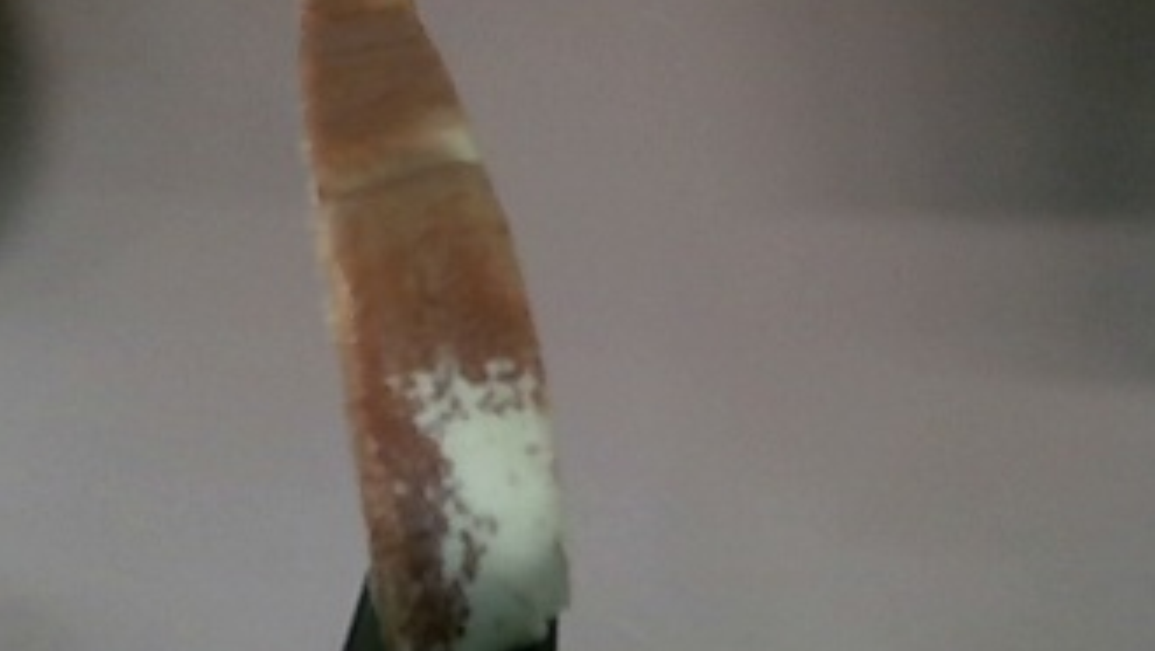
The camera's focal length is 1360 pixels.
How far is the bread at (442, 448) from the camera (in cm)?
12.5
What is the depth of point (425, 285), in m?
0.13
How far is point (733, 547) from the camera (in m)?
0.54
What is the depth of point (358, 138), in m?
0.15
